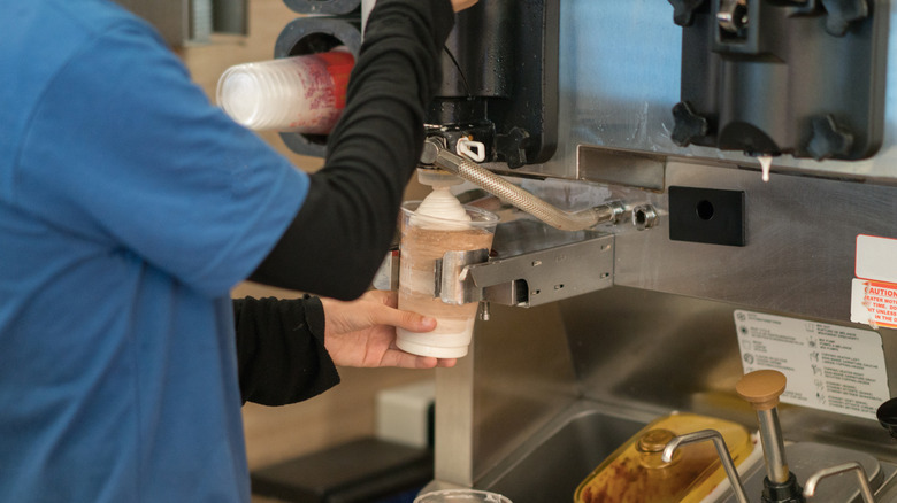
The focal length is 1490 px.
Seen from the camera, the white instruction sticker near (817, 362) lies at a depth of 1695 millimeters.
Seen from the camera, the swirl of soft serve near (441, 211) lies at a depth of 1485 millimeters.
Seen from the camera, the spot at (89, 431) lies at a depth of 1267 millimeters.
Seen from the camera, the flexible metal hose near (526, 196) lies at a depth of 1450 millimeters.
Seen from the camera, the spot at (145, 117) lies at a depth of 1163 millimeters.
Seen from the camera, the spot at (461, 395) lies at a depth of 1787 millimeters.
